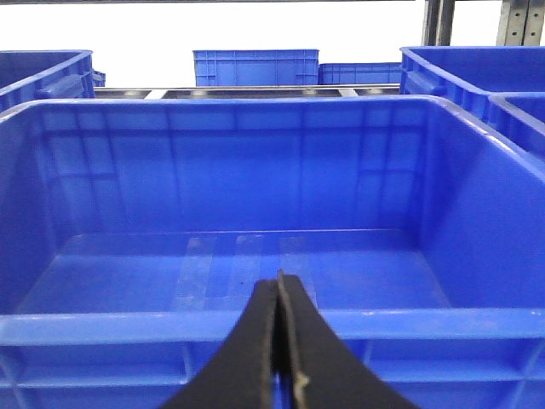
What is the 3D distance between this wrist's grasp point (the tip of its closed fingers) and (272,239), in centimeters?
35.1

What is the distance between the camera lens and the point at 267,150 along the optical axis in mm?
435

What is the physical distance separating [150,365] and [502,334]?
0.152 m

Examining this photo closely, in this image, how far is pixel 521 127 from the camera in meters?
0.360

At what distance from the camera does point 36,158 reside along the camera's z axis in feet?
1.358

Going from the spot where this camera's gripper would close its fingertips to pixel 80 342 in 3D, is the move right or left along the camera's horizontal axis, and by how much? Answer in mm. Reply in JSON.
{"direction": "left", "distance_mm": 80}

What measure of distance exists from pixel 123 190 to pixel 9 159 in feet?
0.365

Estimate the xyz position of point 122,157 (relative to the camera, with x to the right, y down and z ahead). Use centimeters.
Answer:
(-16.0, -4.0, 43.8)

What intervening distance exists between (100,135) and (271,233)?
20.8cm

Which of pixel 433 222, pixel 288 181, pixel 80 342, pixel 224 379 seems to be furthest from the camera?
pixel 288 181

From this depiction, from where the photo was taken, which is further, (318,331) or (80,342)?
(80,342)

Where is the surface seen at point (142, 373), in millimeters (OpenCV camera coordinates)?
(-61, 81, 192)

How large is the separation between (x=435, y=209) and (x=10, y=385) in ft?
1.181

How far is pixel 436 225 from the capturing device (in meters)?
0.409

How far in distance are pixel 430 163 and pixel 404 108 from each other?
2.40 inches

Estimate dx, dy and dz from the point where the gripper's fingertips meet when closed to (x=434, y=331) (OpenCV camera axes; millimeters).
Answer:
(64, 23, 55)

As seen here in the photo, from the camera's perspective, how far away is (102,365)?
19.2 cm

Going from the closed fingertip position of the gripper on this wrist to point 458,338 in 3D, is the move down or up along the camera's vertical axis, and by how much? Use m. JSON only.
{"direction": "down", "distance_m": 0.026}

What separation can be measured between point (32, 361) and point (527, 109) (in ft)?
1.517

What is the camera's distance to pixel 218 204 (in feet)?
1.521

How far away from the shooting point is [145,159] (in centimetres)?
43.9

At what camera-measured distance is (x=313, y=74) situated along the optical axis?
1.258 metres

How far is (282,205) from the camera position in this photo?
0.465m

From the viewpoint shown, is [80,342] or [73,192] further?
[73,192]

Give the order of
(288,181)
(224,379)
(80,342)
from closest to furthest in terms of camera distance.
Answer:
(224,379) → (80,342) → (288,181)

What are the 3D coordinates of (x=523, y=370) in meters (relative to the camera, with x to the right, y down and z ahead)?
(0.113, 0.079, 0.192)

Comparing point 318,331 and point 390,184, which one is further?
point 390,184
